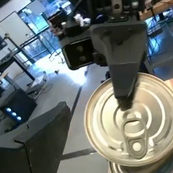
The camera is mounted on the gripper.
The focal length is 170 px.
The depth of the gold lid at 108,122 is 14.3 centimeters.
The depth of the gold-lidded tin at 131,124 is 13.8 centimeters.
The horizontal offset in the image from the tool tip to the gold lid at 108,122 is 1.1 centimeters to the left.
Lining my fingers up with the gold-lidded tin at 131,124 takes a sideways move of 0.8 centimeters to the right.
